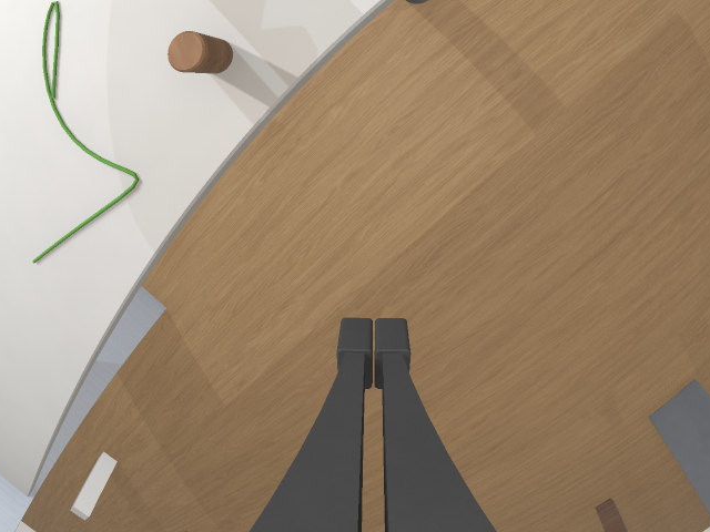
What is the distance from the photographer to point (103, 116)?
0.233m

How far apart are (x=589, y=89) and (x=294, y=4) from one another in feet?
3.128

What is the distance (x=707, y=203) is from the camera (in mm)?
935

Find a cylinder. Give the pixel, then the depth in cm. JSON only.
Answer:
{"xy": [199, 53], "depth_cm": 17.6}

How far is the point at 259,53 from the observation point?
0.216m

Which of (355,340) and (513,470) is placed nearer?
(355,340)

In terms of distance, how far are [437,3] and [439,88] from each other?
21.1 cm

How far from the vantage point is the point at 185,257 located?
109.9 cm

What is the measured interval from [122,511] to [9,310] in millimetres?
2312

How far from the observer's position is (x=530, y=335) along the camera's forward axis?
1159mm

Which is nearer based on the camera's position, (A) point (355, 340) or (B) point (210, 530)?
(A) point (355, 340)

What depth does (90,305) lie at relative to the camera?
0.298 metres

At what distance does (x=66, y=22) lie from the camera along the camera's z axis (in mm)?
202

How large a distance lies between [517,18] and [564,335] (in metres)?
0.948

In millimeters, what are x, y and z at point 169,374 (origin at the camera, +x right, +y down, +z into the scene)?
(-662, 378, 1292)

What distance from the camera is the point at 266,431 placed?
138.2 centimetres

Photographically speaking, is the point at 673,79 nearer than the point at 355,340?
No

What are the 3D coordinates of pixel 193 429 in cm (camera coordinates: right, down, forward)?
(-64.1, 63.5, 140.9)
